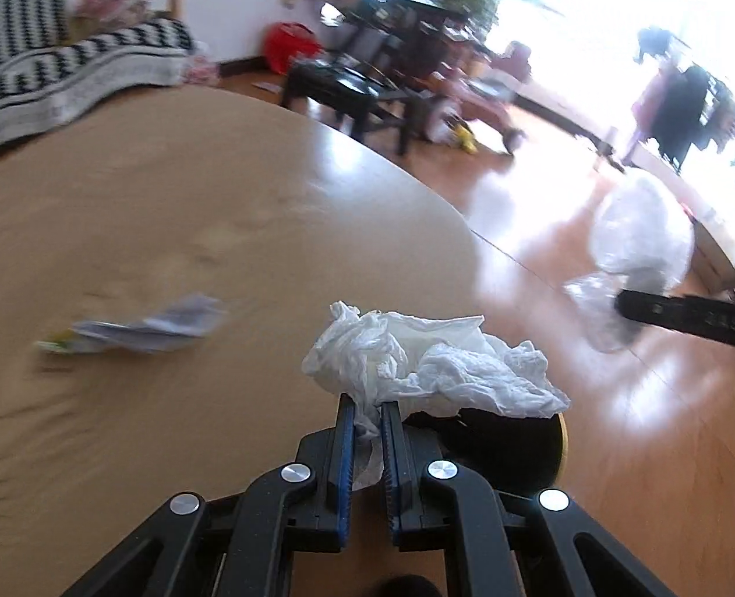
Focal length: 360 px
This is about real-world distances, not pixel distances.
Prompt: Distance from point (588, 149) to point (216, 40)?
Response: 283.8 centimetres

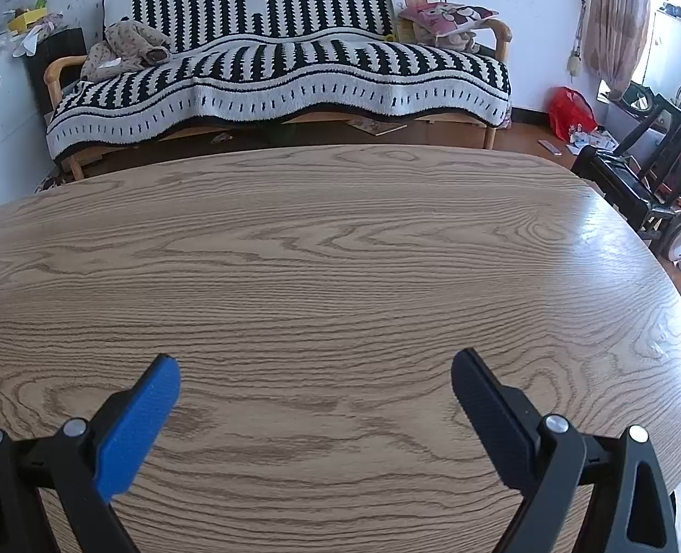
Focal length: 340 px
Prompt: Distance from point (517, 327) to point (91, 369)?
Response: 35.6 centimetres

